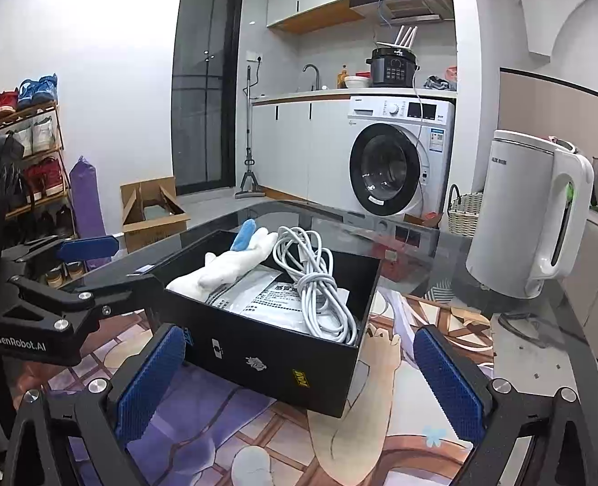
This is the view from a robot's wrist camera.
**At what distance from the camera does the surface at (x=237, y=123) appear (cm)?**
around 231.3 cm

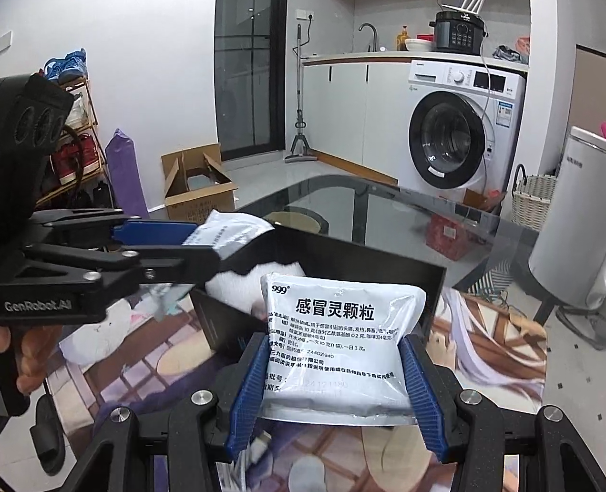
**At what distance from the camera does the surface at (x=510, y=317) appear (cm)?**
around 26.0 cm

